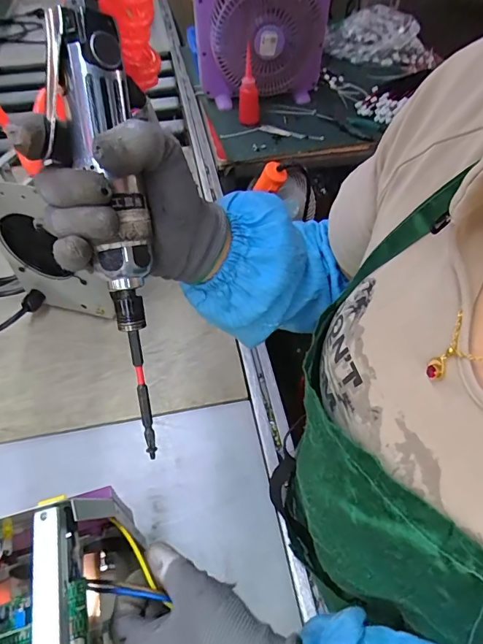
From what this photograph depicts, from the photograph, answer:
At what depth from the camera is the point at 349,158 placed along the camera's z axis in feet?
3.265

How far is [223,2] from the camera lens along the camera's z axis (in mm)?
842

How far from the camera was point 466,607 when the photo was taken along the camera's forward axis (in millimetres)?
195

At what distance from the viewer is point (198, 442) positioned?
545 millimetres

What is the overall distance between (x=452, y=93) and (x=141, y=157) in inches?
7.03

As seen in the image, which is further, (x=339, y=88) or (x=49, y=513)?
(x=339, y=88)

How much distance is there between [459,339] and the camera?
203mm

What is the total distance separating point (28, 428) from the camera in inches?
21.98

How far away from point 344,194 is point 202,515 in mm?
389

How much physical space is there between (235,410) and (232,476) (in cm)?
8.9

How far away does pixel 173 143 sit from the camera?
23.9 centimetres

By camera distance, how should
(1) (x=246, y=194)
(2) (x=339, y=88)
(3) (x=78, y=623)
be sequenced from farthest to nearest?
(2) (x=339, y=88) > (1) (x=246, y=194) > (3) (x=78, y=623)

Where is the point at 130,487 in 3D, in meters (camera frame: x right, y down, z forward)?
(-0.137, 0.204, 0.511)

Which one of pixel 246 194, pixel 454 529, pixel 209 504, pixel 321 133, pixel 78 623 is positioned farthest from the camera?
pixel 321 133

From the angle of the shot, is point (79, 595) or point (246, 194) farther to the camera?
point (246, 194)

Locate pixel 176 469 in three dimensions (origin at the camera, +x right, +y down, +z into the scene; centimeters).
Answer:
(-8.1, 18.5, 52.0)

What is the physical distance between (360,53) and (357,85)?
0.586 ft

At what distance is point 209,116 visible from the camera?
103.7 cm

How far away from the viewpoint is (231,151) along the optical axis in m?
0.935

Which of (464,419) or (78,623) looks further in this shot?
(78,623)

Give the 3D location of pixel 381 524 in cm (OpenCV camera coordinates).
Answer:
(7.5, 10.8, 22.1)

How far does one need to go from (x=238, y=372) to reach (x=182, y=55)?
1.136m

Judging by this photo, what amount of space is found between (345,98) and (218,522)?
1044 millimetres
